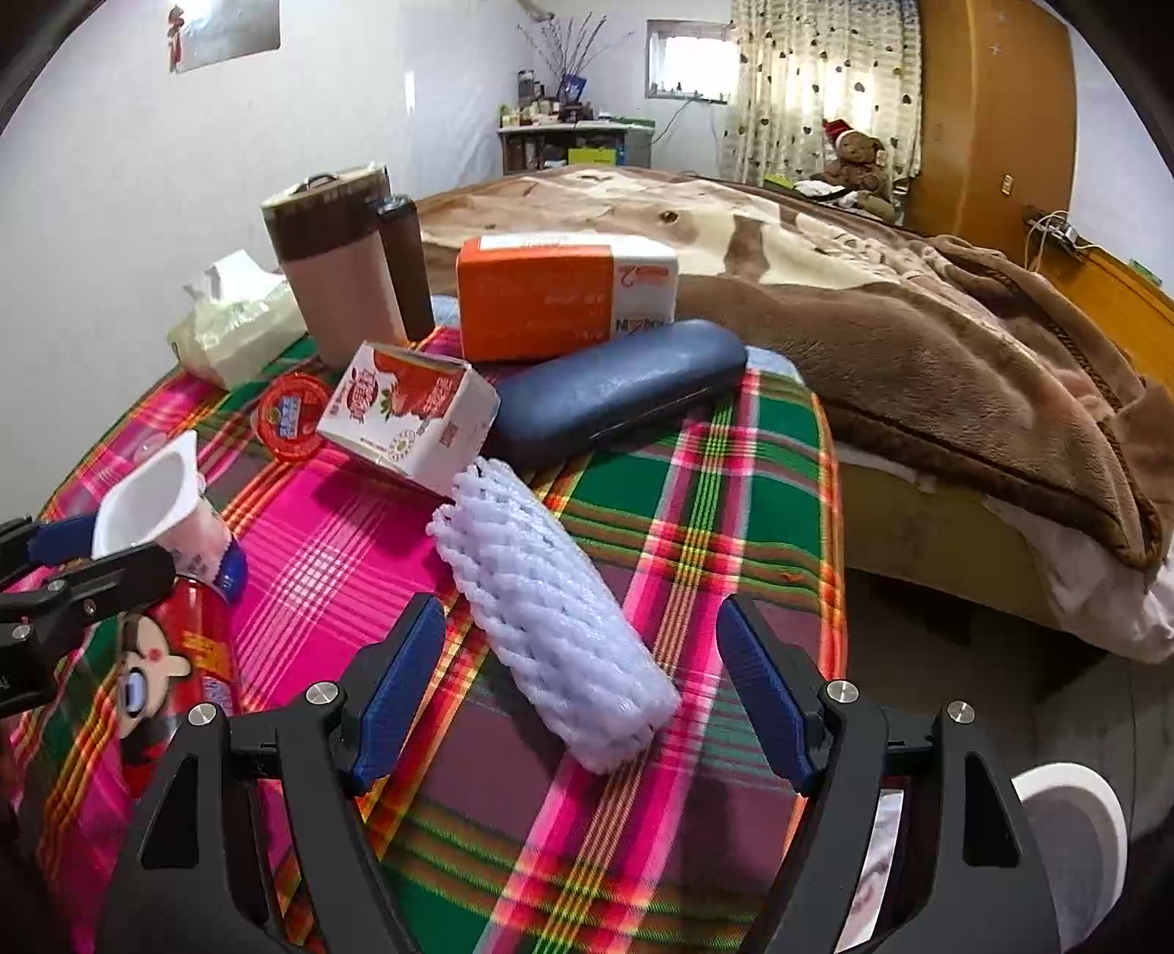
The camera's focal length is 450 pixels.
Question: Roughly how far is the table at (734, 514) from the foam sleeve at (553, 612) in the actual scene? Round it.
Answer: approx. 10 cm

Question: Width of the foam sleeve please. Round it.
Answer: approx. 4 cm

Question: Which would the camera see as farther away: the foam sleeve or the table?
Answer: the table

